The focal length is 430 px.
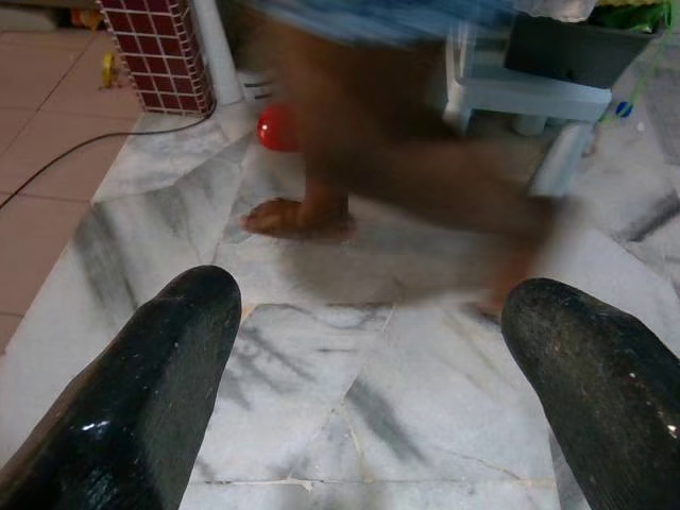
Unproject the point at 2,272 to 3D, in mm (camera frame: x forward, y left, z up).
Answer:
(862, 685, -34)

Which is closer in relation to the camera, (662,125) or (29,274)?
(29,274)

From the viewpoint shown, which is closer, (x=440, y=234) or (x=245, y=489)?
(x=245, y=489)

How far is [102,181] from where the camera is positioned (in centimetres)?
98.6

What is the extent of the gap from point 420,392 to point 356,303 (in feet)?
0.669

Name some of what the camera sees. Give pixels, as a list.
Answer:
- red ball (278, 129)

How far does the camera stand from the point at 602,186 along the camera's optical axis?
3.387 feet

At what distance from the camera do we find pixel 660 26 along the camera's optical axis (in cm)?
74.6

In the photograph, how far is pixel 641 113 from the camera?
118.7 centimetres

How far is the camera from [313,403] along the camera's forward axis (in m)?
0.743

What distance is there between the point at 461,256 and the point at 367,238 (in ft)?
0.667

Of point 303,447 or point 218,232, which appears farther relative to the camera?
point 218,232

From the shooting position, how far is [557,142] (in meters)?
0.874

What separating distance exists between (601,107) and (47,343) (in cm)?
112.1

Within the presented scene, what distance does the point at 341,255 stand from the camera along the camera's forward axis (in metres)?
0.905

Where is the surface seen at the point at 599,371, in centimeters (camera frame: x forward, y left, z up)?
(6.9, -4.1, -1.9)

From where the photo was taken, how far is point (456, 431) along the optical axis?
726 mm

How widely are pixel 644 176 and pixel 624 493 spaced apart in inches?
48.41
